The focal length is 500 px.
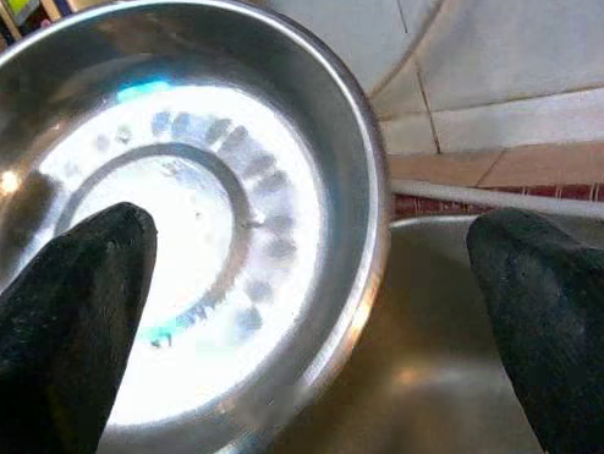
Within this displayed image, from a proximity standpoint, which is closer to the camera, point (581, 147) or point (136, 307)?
point (136, 307)

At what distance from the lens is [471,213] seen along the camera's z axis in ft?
1.071

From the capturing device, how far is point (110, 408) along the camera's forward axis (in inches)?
3.05

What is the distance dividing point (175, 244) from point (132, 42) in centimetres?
7.7

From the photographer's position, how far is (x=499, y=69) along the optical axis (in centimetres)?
34.7

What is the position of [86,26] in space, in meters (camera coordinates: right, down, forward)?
(-0.078, -0.072, 0.169)

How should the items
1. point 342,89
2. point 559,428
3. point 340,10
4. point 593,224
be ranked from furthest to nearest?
point 340,10 > point 593,224 > point 342,89 > point 559,428

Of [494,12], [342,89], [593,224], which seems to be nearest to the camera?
[342,89]

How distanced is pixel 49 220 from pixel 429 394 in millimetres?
296

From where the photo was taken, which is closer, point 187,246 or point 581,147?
point 187,246

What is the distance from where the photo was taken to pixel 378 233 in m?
0.126

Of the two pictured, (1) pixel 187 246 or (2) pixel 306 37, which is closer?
(2) pixel 306 37

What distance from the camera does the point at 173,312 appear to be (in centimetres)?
16.2

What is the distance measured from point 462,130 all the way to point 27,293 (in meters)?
0.371

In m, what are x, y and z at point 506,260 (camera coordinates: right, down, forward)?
(0.035, 0.006, 0.087)

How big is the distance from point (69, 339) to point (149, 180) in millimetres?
123

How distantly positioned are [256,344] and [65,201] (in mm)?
93

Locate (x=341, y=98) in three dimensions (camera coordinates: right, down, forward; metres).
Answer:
(0.011, -0.037, 0.142)

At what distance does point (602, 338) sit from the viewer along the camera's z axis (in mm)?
65

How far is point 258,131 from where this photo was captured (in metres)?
0.173

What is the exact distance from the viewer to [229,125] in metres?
0.176

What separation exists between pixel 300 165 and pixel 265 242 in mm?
28

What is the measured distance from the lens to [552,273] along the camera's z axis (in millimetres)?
75
